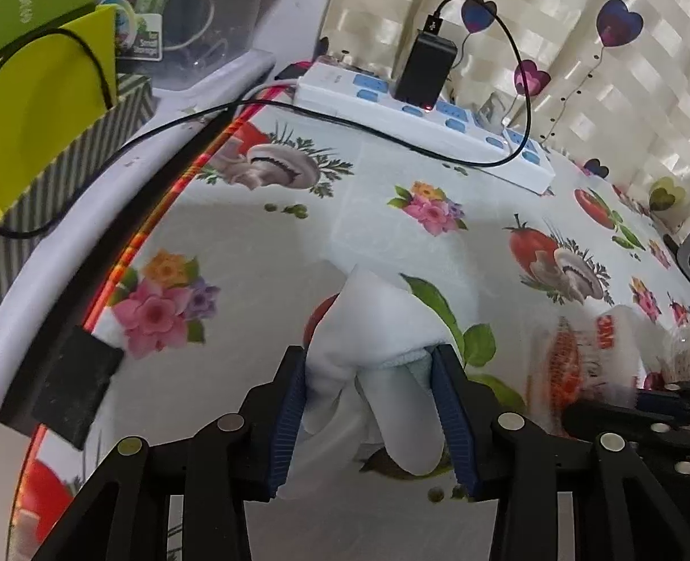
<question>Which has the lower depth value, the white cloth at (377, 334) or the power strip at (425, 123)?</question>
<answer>The closer one is the white cloth.</answer>
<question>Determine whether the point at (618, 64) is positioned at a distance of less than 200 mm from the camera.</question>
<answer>No</answer>
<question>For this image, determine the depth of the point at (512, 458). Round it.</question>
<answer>It's about 6 cm away.</answer>
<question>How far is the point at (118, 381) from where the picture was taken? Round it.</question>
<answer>Depth: 12 cm.</answer>
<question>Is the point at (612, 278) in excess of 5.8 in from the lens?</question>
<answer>Yes</answer>
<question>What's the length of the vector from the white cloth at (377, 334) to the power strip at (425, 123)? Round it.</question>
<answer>Approximately 23 cm.</answer>
